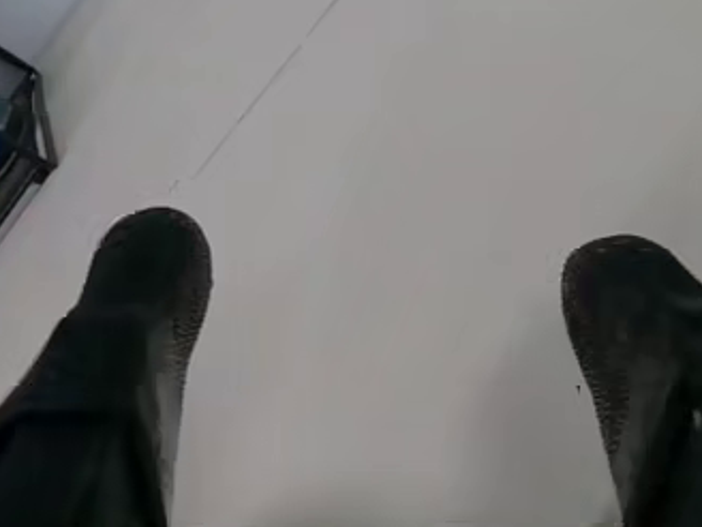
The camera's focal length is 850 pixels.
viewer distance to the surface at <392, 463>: 166 mm.
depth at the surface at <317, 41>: 283 mm.
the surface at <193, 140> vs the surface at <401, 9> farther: The surface at <193, 140>.
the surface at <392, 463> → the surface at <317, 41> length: 164 mm.
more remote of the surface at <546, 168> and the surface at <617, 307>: The surface at <546, 168>.
